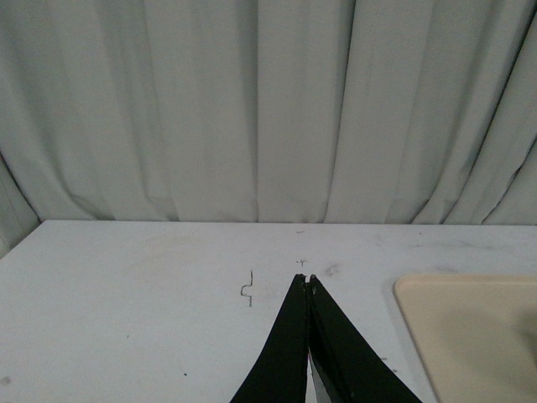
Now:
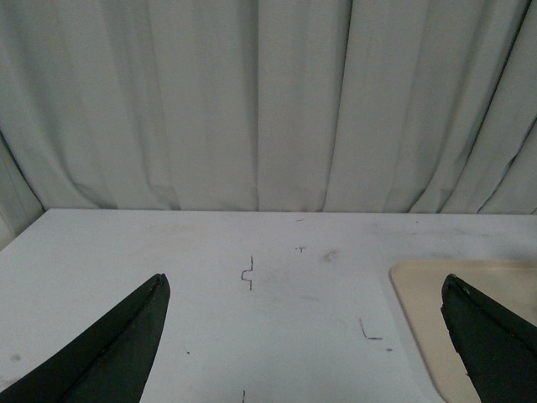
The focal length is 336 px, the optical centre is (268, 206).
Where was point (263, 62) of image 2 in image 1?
[262, 72]
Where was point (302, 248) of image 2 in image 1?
[303, 261]
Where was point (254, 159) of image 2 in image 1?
[254, 170]
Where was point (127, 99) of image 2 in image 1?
[123, 110]
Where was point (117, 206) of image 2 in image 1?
[114, 218]
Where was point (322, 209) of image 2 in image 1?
[323, 220]
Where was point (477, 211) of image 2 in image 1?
[482, 222]
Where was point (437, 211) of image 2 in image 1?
[440, 222]
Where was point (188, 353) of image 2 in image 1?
[185, 374]
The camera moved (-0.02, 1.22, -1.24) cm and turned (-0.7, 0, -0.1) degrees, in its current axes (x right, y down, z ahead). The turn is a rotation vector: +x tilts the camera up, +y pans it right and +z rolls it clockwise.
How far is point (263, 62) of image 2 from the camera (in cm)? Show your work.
Same point in image 1: (262, 72)
Lens distortion: small
With the camera's turn undone = (262, 72) rotated by (0.7, 0, 0.1) degrees = (262, 67)
Parallax in y = 67 − 62 = 5 px, too small to triangulate
Depth by eye ≈ 45.3 cm
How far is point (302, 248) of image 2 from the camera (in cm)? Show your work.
Same point in image 1: (303, 261)
Lens distortion: small
With the camera's turn undone = (303, 261) rotated by (0.7, 0, 0.1) degrees = (303, 257)
Parallax in y = 257 − 248 = 9 px, too small to triangulate
Depth by eye ≈ 53.4 cm
